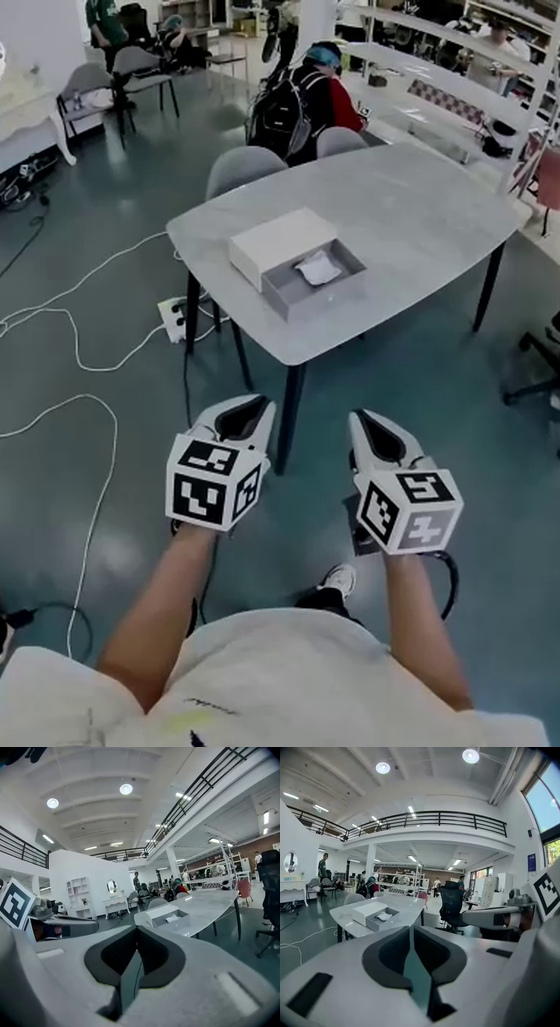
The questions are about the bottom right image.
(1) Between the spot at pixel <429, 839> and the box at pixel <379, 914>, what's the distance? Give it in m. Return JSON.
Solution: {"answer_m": 2.58}
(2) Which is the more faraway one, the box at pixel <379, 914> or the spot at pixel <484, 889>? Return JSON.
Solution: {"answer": "spot at pixel <484, 889>"}
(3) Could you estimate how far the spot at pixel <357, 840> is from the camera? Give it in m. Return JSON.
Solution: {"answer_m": 2.90}
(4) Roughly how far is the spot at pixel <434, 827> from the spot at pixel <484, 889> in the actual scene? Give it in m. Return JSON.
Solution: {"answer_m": 3.34}
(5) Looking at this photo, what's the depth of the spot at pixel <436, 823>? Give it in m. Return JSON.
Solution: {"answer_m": 2.46}
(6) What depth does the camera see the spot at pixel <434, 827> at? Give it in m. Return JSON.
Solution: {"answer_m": 2.25}
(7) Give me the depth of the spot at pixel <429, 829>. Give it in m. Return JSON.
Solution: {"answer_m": 2.28}
